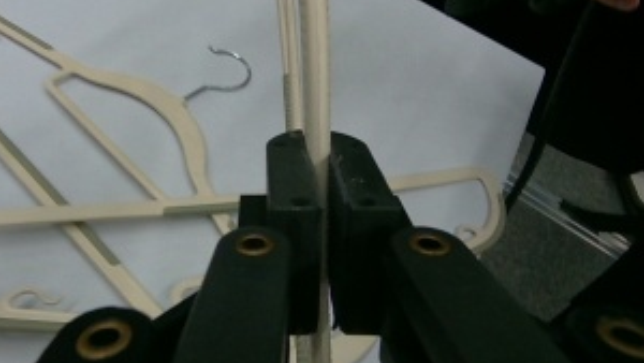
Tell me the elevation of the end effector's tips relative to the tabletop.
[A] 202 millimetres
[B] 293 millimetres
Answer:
[A]
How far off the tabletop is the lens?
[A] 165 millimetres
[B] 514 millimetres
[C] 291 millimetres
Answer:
[C]
